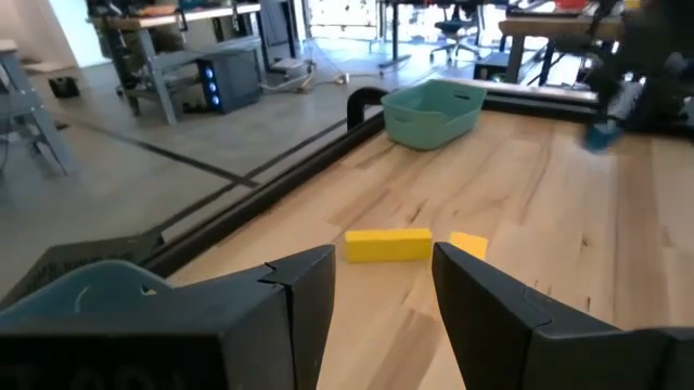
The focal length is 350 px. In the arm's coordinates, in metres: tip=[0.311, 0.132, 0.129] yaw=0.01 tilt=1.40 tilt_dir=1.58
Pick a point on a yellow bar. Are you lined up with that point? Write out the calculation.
Yellow bar: at (387, 244)
Where the gripper would land if lowered vertically: below the picture
Error right in the picture: about 0.019 m
Error up in the picture: about 0.158 m
Picture right, in the arm's axes = (cos(yaw), sin(yaw)) = (cos(0.01), sin(0.01)) = (1.000, 0.010)
Picture up, in the arm's axes = (-sin(yaw), cos(yaw)) = (-0.010, 1.000)
Move = error right * picture right + error up * picture up = 0.019 * (1.000, 0.010) + 0.158 * (-0.010, 1.000) = (0.017, 0.158) m
Goal = tip + move = (0.311, 0.132) + (0.017, 0.158) = (0.328, 0.290) m
Length of the move = sqrt(0.017^2 + 0.158^2) = 0.159 m
Lined up (within 0.02 m)? 0.159 >= 0.02, so no
